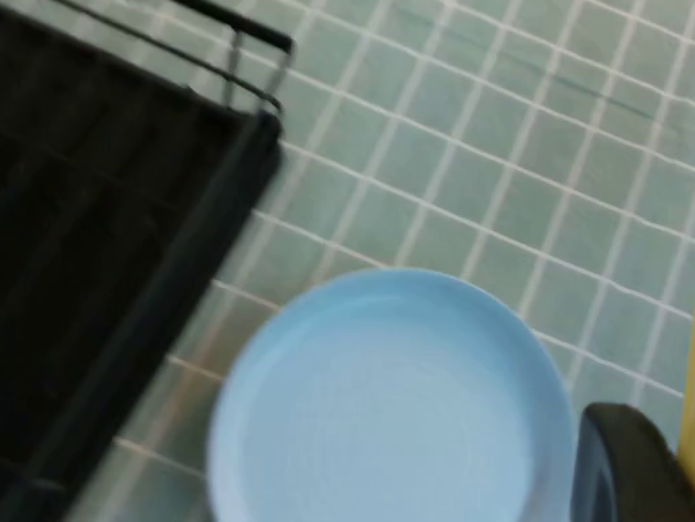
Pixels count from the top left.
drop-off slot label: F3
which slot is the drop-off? Slot F3
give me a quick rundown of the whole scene A round light blue plate sits on a green tiled surface with pale grout lines. A black rack or tray with a wire rail is at the left. At the lower right edge there's a dark rounded piece and a strip of yellow, both cut off by the frame.
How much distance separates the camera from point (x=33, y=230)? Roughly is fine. 45 cm
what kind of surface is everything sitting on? A green tiled surface with pale grout lines.
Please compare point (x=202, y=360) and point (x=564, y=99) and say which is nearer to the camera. Point (x=202, y=360)
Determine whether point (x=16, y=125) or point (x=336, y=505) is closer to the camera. Point (x=336, y=505)
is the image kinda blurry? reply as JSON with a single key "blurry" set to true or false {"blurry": true}
